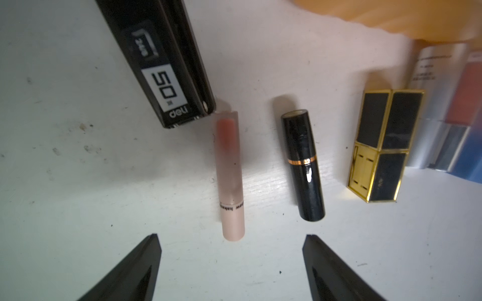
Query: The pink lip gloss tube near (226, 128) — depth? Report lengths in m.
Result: It's about 0.110 m away.
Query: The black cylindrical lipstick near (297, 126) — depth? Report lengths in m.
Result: It's about 0.111 m away.
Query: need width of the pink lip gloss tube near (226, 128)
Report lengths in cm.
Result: The pink lip gloss tube near (226, 128): about 1.8 cm.
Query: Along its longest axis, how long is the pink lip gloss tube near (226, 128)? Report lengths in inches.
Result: Probably 3.8 in.
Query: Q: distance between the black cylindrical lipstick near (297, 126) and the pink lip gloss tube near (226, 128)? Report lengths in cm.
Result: Around 4.6 cm, point to point.
